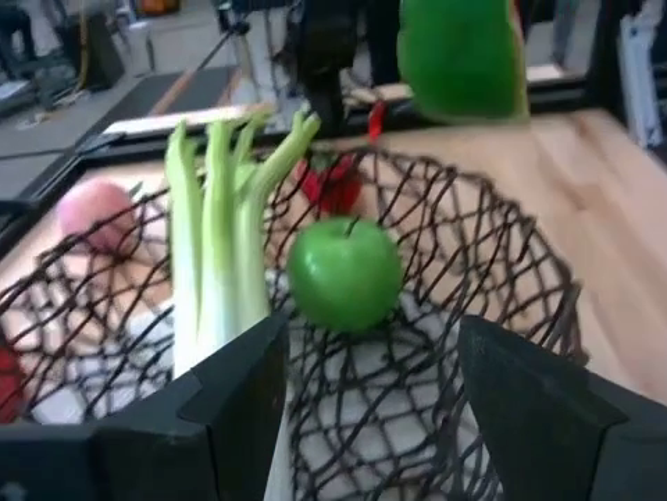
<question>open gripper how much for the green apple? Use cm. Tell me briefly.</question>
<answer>Probably around 7.6 centimetres.</answer>
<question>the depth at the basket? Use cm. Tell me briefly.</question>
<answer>Depth: 26.6 centimetres.</answer>
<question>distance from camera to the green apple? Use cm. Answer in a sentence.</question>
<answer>The depth is 28.8 centimetres.</answer>
